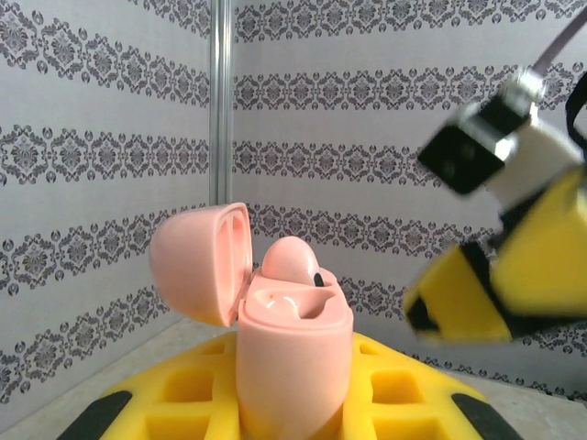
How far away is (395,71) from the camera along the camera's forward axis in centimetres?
64.1

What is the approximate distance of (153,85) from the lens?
614 mm

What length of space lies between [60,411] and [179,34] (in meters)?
0.63

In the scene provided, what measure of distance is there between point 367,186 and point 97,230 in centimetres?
47.2

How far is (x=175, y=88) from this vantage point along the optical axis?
665mm

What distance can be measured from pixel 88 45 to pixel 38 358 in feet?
1.41

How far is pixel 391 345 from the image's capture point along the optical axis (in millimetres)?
723

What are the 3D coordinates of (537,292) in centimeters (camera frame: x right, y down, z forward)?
(8.6, 2.4, 12.3)

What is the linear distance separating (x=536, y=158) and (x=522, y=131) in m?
0.02

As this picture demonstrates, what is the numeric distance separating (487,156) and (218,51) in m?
0.68

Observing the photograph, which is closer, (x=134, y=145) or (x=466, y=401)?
(x=466, y=401)

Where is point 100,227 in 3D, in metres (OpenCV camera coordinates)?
(-0.284, 0.007, 0.546)

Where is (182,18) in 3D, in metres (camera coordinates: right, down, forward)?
(-0.193, -0.378, 0.662)

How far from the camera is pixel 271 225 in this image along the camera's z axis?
0.79m

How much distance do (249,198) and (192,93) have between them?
0.798 feet

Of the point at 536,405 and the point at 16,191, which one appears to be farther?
the point at 536,405

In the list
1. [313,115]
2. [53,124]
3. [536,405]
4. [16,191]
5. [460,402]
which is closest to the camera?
[460,402]

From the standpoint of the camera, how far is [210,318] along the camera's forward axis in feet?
0.25

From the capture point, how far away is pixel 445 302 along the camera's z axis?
0.20 metres

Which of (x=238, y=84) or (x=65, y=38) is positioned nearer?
(x=65, y=38)

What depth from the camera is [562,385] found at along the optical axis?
0.62 meters

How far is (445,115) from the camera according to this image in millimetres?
622

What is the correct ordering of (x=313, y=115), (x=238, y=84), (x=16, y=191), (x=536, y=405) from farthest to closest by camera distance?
(x=238, y=84)
(x=313, y=115)
(x=536, y=405)
(x=16, y=191)
